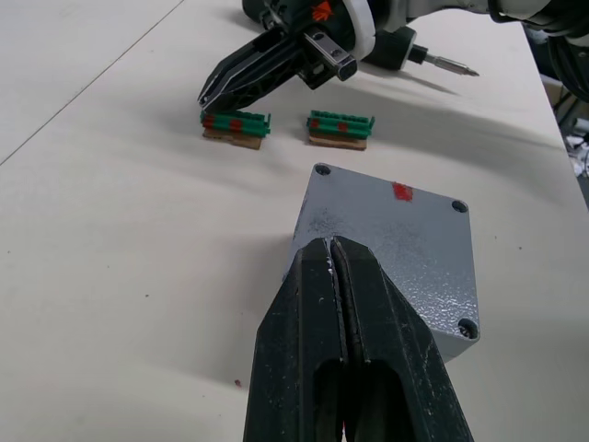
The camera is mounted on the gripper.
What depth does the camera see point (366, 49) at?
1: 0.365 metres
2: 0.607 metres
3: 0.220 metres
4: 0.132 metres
3
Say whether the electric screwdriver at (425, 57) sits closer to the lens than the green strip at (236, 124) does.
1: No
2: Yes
1
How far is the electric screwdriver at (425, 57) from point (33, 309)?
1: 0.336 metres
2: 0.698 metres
1
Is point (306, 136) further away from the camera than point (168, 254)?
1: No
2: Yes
2
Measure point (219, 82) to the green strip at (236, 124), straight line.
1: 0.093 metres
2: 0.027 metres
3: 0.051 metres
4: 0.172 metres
2
